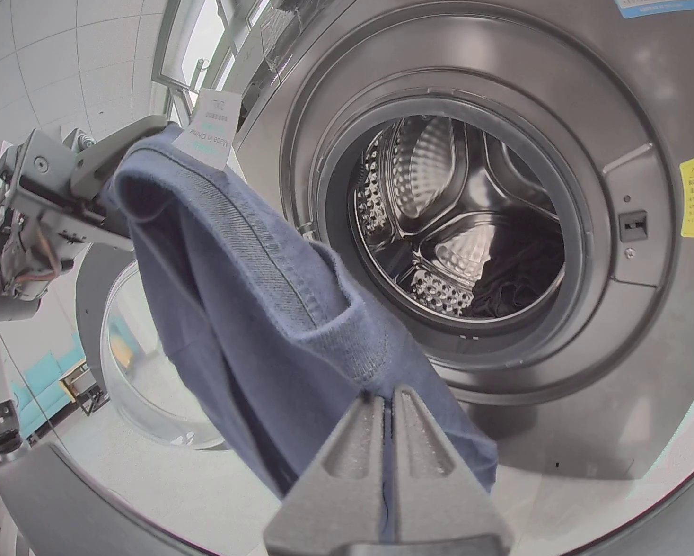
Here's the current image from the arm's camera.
Please report the distance between the lens and point column 531, row 393. (Unit: inches)
9.1
Please report the distance between the lens and point column 305, row 94. (Unit: inches)
9.1
Please report the distance between the lens and point column 584, row 102. (Unit: inches)
3.4
Please report the distance between the lens and point column 542, row 102. (Unit: inches)
4.2
Please report the distance between the lens and point column 515, row 199. (Unit: inches)
14.7
Please report the distance between the lens and point column 488, row 413. (Unit: inches)
11.6
Guess how far point column 384, row 71 is from the lens. (Unit: inches)
6.6
Can you measure point column 584, row 102 to point column 488, row 413? (Unit: inches)
14.8
